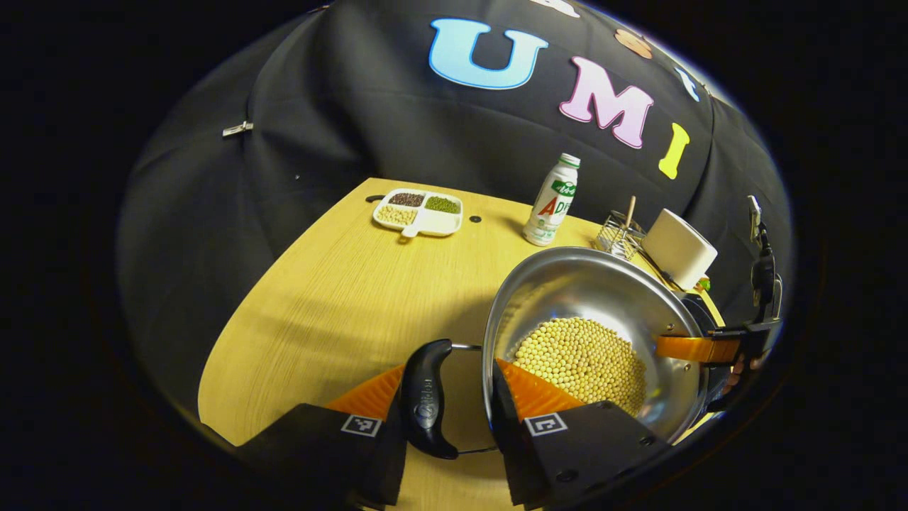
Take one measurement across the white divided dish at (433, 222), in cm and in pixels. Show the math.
Actual size ≈ 16.5 cm
Edge pixels: (373, 210), (462, 216)
Size in pixels = √((462 - 373)² + (216 - 210)²) = 89 px
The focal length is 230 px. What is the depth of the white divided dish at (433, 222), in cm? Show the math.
Depth = focal length × actual size / size in pixels = 230 × 16.5 / 89 = 42.6 cm
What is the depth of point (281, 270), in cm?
24.7
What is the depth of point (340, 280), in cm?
26.1
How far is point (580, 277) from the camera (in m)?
0.225
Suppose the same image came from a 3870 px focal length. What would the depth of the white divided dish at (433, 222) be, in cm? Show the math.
Depth = focal length × actual size / size in pixels = 3870 × 16.5 / 89 = 717.5 cm
